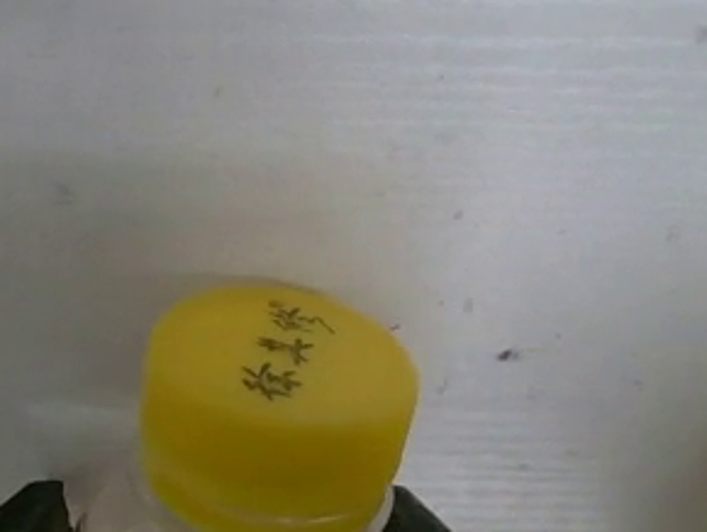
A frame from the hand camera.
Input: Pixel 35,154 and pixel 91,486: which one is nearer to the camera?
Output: pixel 35,154
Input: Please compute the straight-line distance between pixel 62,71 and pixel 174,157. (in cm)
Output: 1.6
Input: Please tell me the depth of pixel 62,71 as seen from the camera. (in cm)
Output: 10.7
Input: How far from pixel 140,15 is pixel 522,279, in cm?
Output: 5.9
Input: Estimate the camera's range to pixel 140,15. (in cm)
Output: 10.5
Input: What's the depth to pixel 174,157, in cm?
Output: 11.4
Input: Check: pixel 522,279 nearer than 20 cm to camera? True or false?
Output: true
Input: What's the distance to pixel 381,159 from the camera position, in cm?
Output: 11.8
